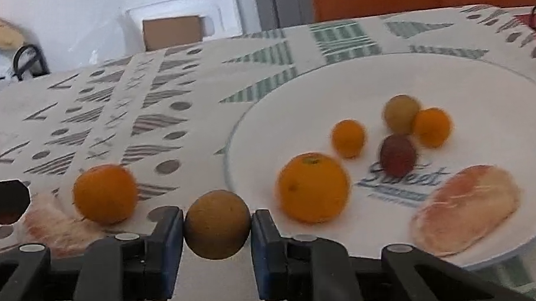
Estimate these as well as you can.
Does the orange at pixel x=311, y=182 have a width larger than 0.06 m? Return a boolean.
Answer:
False
